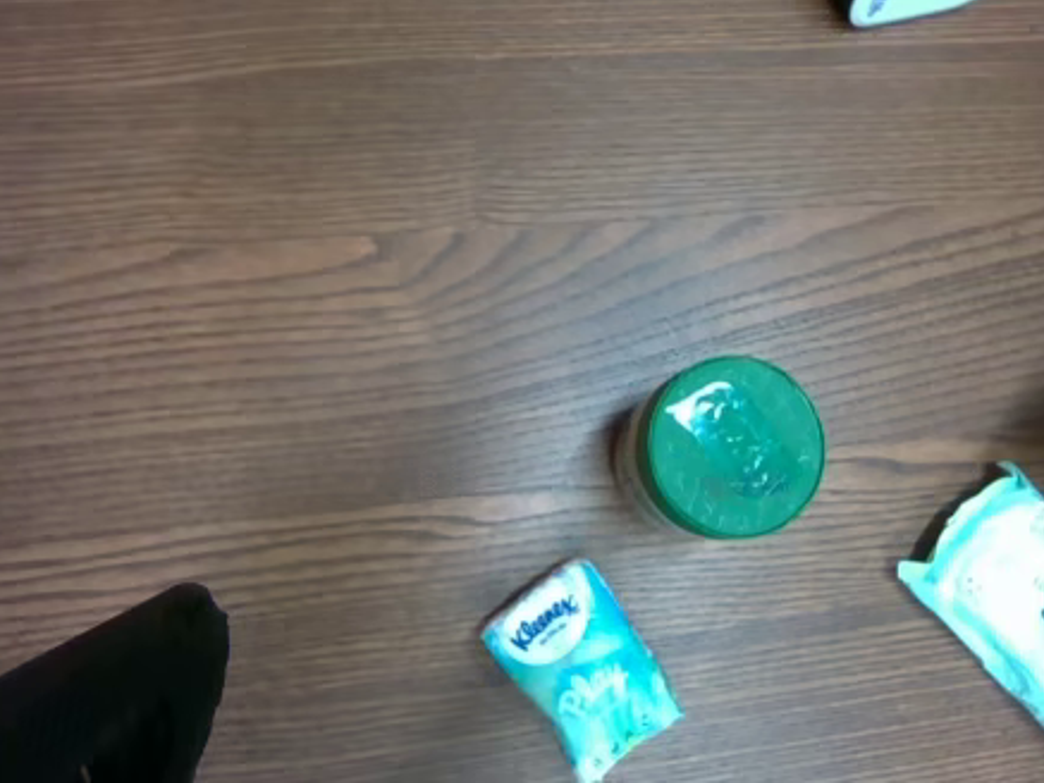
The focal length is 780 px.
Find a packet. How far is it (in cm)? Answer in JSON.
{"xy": [1006, 581], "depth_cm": 33.8}
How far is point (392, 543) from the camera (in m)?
0.330
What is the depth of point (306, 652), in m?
0.317
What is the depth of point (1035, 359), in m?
0.392
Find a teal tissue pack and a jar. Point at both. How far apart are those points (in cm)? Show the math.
Teal tissue pack: pixel (567, 648), depth ≈ 30.2 cm
Jar: pixel (720, 440), depth ≈ 27.0 cm
Difference in the image plane ≈ 10.1 cm
Depth difference = 30.2 - 27.0 = 3.2 cm
Total distance = √(difference in the image plane² + depth difference²) = √(10.1² + 3.2²) = 10.6 cm
